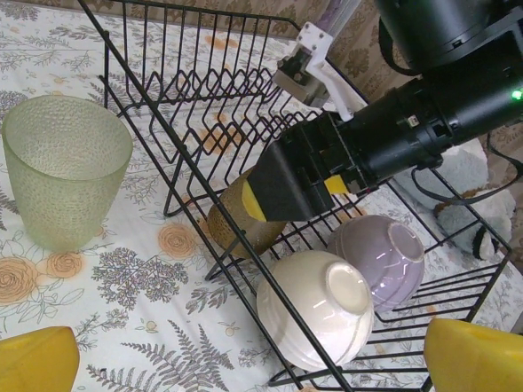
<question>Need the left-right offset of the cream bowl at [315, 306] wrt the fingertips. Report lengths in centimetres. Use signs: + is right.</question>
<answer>5.9</answer>
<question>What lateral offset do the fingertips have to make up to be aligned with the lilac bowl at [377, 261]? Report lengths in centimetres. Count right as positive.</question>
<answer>14.0</answer>
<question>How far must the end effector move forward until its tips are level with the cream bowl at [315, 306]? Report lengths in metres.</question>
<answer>0.155</answer>
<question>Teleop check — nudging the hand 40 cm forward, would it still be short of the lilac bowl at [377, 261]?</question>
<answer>No.</answer>
